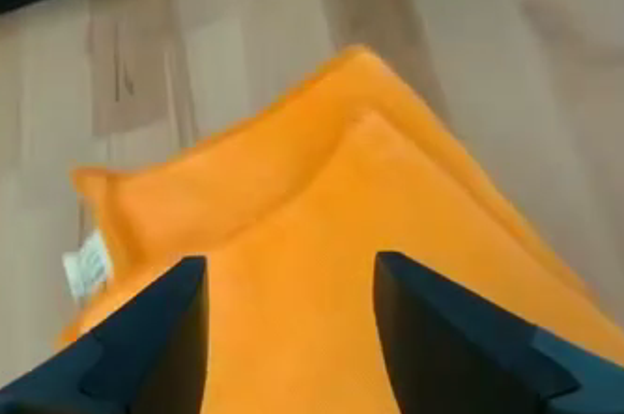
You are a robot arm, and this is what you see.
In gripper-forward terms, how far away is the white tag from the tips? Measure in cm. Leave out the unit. 15.4
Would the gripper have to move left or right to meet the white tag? left
